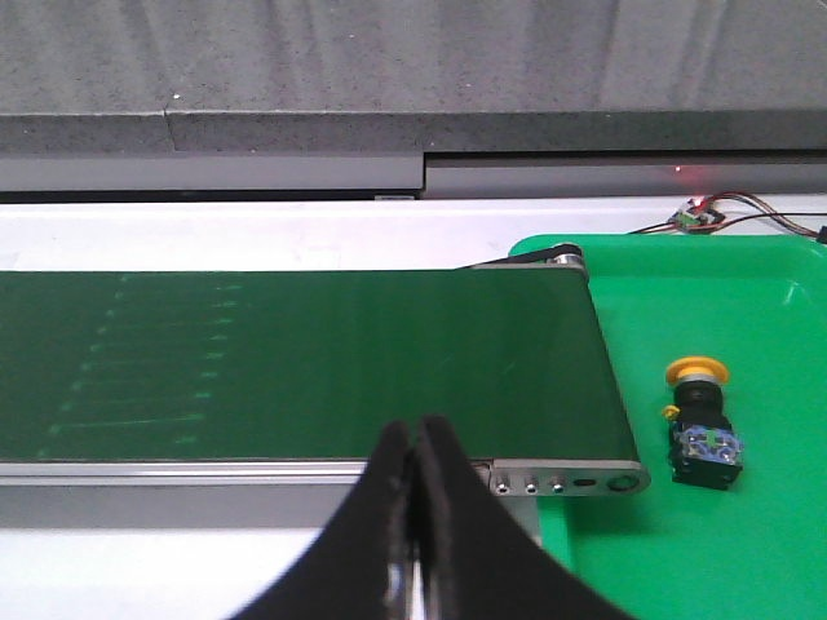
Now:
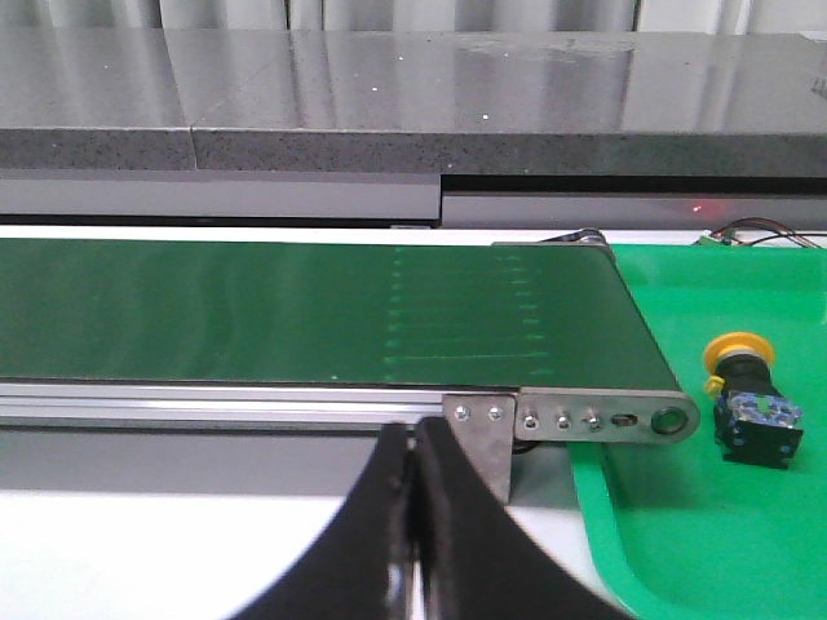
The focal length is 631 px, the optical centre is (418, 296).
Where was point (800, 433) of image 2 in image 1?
[740, 467]
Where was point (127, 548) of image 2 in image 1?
[162, 585]
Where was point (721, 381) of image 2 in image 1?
[677, 410]
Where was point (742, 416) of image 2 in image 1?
[690, 451]
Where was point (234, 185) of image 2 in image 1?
[214, 161]
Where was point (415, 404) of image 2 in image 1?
hidden
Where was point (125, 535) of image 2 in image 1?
[159, 572]
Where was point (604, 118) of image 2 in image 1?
[589, 81]
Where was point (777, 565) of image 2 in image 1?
[706, 591]
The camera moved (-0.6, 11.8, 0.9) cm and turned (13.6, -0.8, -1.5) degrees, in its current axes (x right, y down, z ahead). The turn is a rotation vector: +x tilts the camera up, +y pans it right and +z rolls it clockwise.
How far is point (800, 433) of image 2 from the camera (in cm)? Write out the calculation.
Same point in image 1: (740, 467)
Lens distortion: small
Corrected for the turn = (740, 467) rotated by (-13.6, 0.8, 1.5) degrees = (778, 654)
Parallax in y = 654 − 433 = 221 px
Pixels from centre = 654 − 296 = 358 px
Depth = (focal length × move down − pixels from centre × move ahead) / parallax = (631 × 11.8 − 358 × 0.9) / 221 = (7445.8 − 322.2) / 221 = 7123.6 / 221 = 32.2 cm
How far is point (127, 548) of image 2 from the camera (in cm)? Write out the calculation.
Same point in image 1: (162, 585)
Lens distortion: small
Corrected for the turn = (162, 585) rotated by (-13.6, 0.8, 1.5) degrees = (123, 782)
Parallax in y = 782 − 548 = 234 px
Pixels from centre = 782 − 296 = 486 px
Depth = (focal length × move down − pixels from centre × move ahead) / parallax = (631 × 11.8 − 486 × 0.9) / 234 = (7445.8 − 437.4) / 234 = 7008.4 / 234 = 30.0 cm
